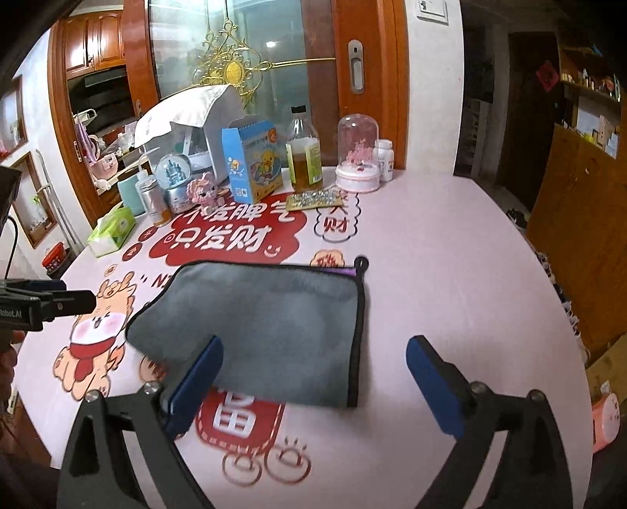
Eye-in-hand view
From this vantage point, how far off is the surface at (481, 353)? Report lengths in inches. 8.6 inches
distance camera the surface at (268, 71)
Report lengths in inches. 19.9 inches
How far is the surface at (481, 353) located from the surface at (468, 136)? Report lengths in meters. 3.086 meters
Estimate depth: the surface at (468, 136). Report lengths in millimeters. 2143 millimeters
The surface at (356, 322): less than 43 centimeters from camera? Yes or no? Yes
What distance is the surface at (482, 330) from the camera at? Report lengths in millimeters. 241 millimeters
